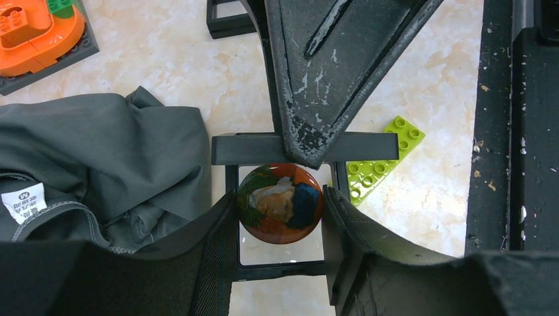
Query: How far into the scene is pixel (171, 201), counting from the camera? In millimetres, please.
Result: The depth is 237 millimetres.
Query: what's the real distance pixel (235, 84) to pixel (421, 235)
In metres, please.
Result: Around 0.239 metres.
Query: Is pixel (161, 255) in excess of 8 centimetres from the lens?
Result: no
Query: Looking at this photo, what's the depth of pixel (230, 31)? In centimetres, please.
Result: Looks like 34.5 centimetres.
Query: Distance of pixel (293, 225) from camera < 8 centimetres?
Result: no
